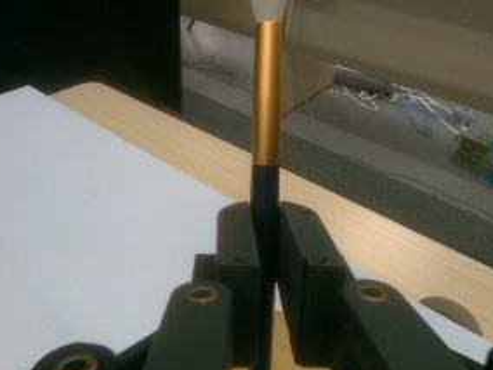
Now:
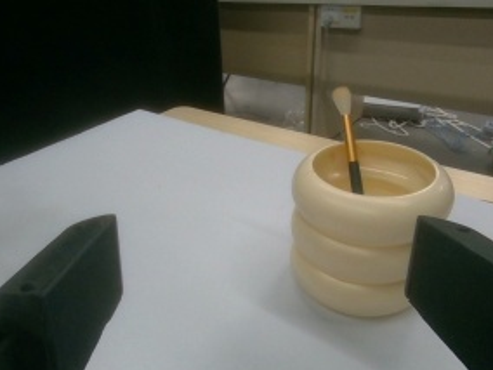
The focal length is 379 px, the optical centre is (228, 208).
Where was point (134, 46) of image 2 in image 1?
out of view
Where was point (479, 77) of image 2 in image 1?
[461, 61]
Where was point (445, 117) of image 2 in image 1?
[417, 93]
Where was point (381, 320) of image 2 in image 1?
out of view
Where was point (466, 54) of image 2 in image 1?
[451, 33]
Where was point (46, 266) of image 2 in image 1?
on the gripper
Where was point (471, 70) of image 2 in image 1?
[453, 52]
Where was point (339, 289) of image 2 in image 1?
out of view
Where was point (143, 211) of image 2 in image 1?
out of view
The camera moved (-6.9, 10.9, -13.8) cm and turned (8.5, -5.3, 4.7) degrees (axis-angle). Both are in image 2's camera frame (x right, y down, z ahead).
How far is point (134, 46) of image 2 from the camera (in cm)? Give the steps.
Same point in image 1: out of view, so can't triangulate
Depth by eye ≈ 116.9 cm
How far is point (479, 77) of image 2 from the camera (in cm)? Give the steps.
Same point in image 1: (461, 61)
Lens distortion: small
Without the rotation = (461, 61) rotated by (-8.5, 5.3, -4.7) degrees = (488, 96)
Shift in y = 96 − 77 = 19 px
Pixels from centre = 96 − 208 = -112 px
Depth = (focal length × move down − pixels from centre × move ahead) / shift = (379 × 10.9 − (-112) × (-13.8)) / 19 = (4131.1 − 1545.6) / 19 = 2585.5 / 19 = 136.1 cm
